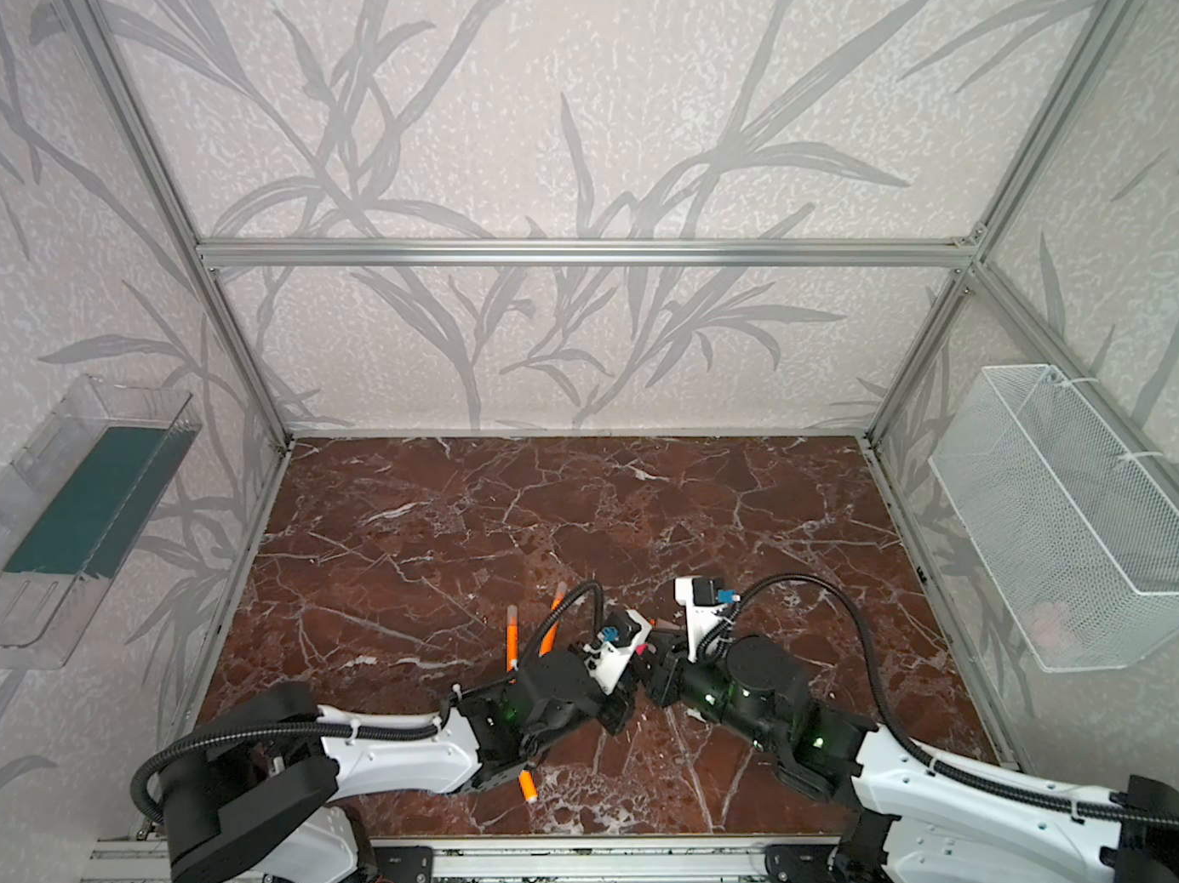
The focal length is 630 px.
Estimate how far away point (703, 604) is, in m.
0.68
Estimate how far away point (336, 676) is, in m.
0.92
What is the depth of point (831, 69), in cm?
80.3
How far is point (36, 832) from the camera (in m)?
0.69
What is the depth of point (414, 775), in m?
0.55
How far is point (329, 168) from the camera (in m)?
0.89
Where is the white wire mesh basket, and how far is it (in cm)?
(1098, 572), 63.5 cm
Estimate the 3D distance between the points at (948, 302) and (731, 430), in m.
0.42
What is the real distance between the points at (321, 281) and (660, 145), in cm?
56.5
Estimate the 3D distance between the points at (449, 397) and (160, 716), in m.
0.70
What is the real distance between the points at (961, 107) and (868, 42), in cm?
17.0
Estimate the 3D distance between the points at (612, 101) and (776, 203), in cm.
29.1
